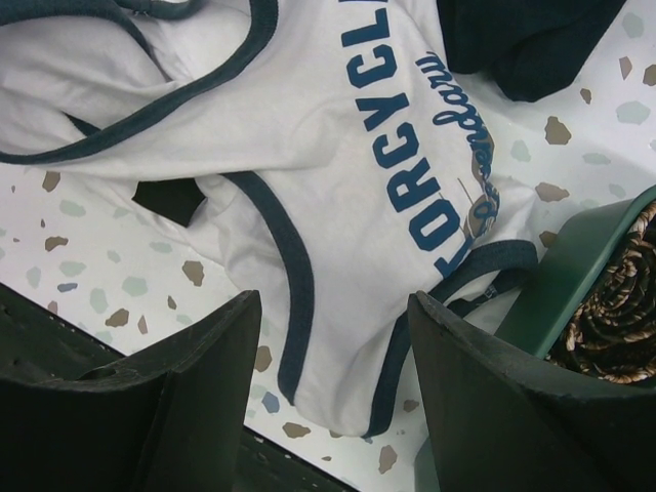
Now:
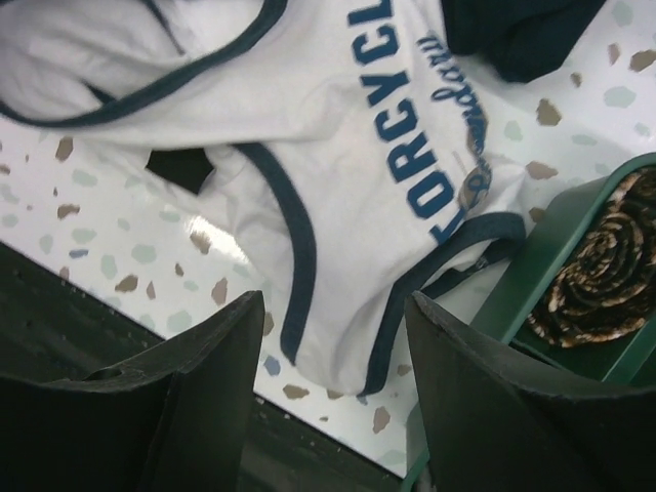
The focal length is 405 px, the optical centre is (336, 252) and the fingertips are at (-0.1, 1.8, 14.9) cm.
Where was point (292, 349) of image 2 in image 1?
[290, 388]
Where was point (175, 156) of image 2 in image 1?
[163, 187]
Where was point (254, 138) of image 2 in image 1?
[246, 167]
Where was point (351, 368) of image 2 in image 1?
[353, 408]
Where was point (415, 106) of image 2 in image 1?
[416, 130]
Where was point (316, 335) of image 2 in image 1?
[315, 375]
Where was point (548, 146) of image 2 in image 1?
[559, 165]
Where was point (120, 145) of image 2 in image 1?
[105, 177]
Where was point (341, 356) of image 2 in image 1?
[343, 396]
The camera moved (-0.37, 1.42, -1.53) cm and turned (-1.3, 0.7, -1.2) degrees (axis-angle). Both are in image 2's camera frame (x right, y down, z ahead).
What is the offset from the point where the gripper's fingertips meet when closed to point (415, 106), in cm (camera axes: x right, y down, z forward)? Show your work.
Match in image 1: (416, 130)
Lens distortion: small
Corrected for the turn = (416, 130) rotated by (1.3, -0.7, 1.2) degrees = (414, 122)
Shift in y = 122 − 106 = 16 px
Pixels from centre = 122 − 252 = -130 px
Depth = (focal length × move down − pixels from centre × move ahead) / shift = (405 × 1.42 − (-130) × (-1.53)) / 16 = (575.1 − 198.9) / 16 = 376.2 / 16 = 23.5 cm
Right of the camera = (x − centre x) × depth / focal length = (415 − 336) × 23.5 / 405 = 4.6 cm
Down from the camera = (y − centre y) × depth / focal length = (106 − 252) × 23.5 / 405 = -8.5 cm
From the fingertips = (right, down, depth) − fingertips = (4.6, -8.5, 23.5) − (-0.1, 1.8, 14.9) = (4.7, -10.3, 8.6) cm
Between the fingers? no
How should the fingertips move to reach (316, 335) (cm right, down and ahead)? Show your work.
Match in image 1: (315, 375)
Lens distortion: small
Corrected for the turn = (315, 375) rotated by (1.3, -0.7, 1.2) degrees = (308, 365)
Shift in y = 365 − 335 = 30 px
Pixels from centre = 365 − 252 = 113 px
Depth = (focal length × move down − pixels from centre × move ahead) / shift = (405 × 1.42 − 113 × (-1.53)) / 30 = (575.1 − (-172.89)) / 30 = 747.99 / 30 = 24.9 cm
Right of the camera = (x − centre x) × depth / focal length = (316 − 336) × 24.9 / 405 = -1.2 cm
Down from the camera = (y − centre y) × depth / focal length = (335 − 252) × 24.9 / 405 = 5.1 cm
From the fingertips = (right, down, depth) − fingertips = (-1.2, 5.1, 24.9) − (-0.1, 1.8, 14.9) = (-1.1, 3.3, 10.0) cm
Between the fingers? no
